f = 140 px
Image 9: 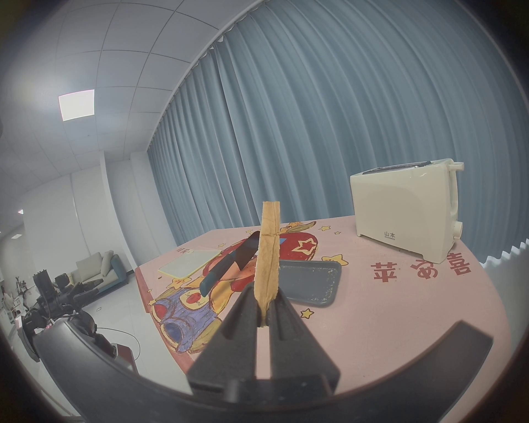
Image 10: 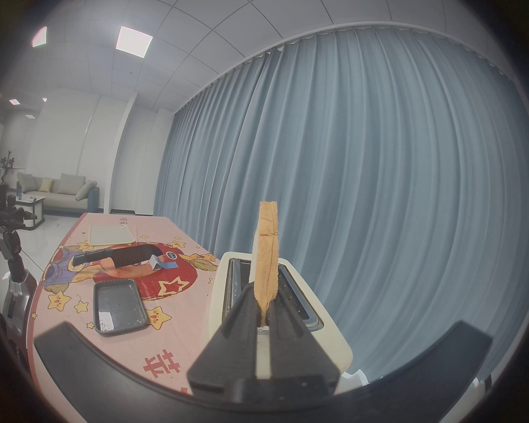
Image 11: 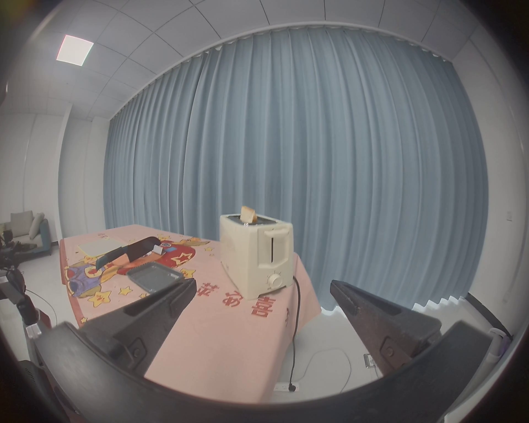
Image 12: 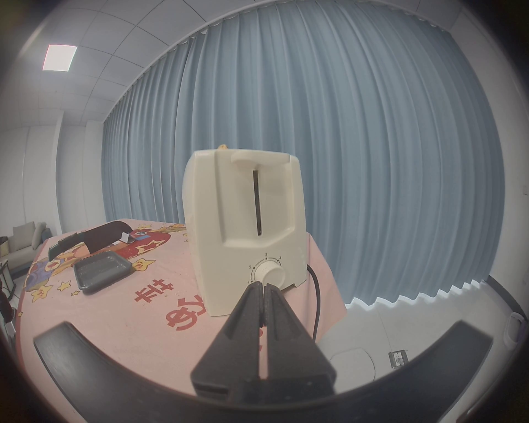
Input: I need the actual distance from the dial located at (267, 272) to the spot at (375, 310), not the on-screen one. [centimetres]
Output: Just about 123.1 centimeters.
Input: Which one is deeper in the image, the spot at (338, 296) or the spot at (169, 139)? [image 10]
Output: I think the spot at (169, 139).
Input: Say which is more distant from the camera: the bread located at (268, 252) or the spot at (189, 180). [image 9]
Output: The spot at (189, 180) is further.
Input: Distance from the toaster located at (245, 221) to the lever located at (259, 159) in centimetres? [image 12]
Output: Estimated: 5.5 centimeters.
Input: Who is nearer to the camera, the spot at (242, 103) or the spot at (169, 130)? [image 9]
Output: The spot at (242, 103) is the nearer one.
